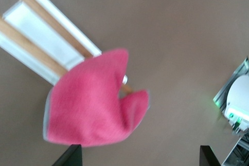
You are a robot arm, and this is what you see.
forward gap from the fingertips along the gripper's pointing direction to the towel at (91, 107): 3.7 inches
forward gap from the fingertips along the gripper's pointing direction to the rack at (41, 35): 7.5 inches
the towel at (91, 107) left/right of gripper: left
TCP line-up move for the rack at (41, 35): 7.3 inches to the left, 4.4 inches up
